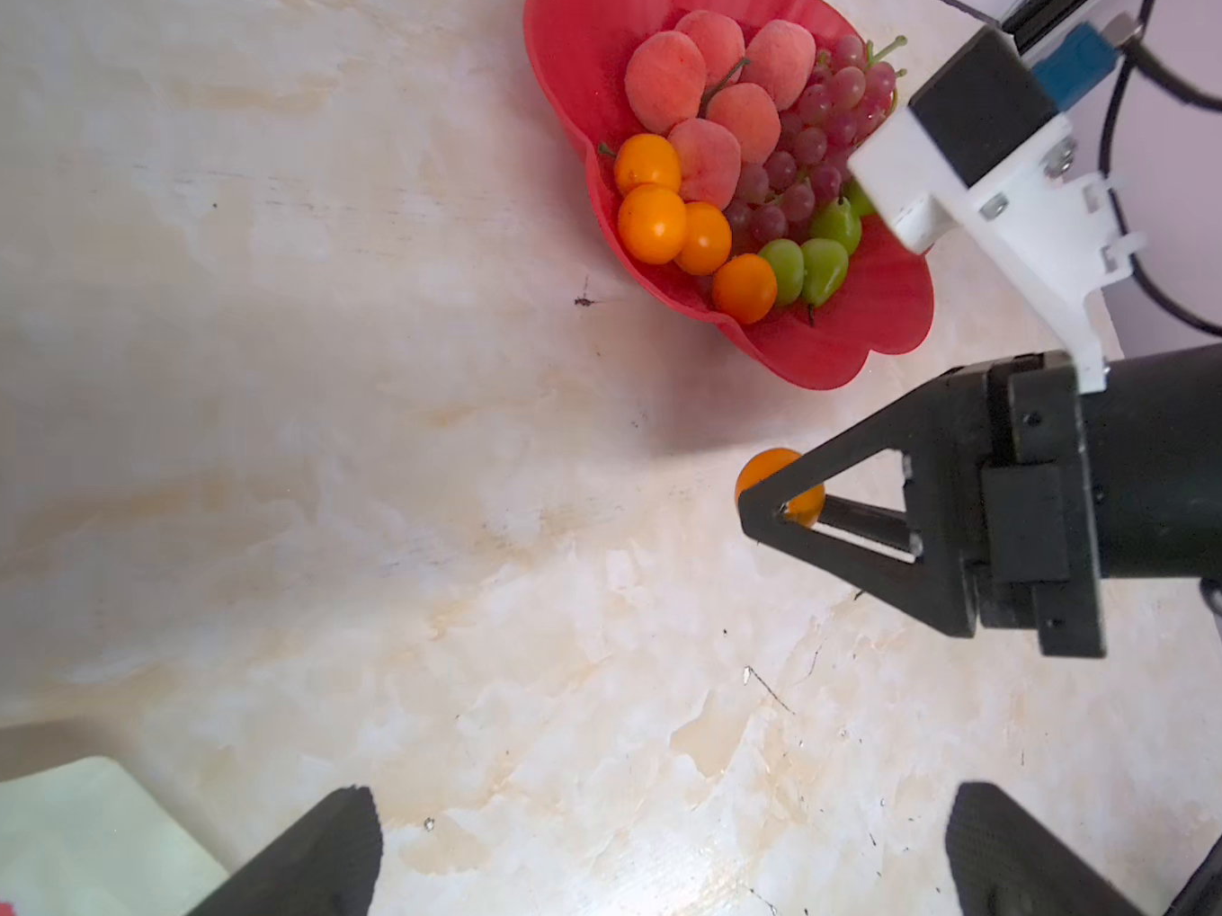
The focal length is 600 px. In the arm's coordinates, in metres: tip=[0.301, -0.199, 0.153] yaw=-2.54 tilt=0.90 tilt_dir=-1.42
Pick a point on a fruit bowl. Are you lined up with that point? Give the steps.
Fruit bowl: at (879, 318)
Where the gripper would land if lowered vertically: (456, 752)
Gap right in the image: about 0.199 m
Gap up in the image: about 0.201 m
Image right, in the arm's axes = (cos(yaw), sin(yaw)) = (cos(-2.54), sin(-2.54)) = (-0.824, -0.566)
Image up, in the arm's axes = (-sin(yaw), cos(yaw)) = (0.566, -0.824)
Move = gap right * image right + gap up * image up = 0.199 * (-0.824, -0.566) + 0.201 * (0.566, -0.824) = (-0.050, -0.278) m
Goal = tip + move = (0.301, -0.199) + (-0.050, -0.278) = (0.251, -0.477) m
Distance to move = sqrt((-0.050)^2 + (-0.278)^2) = 0.282 m
Lined up (within 0.02 m)? 0.282 >= 0.02, so no
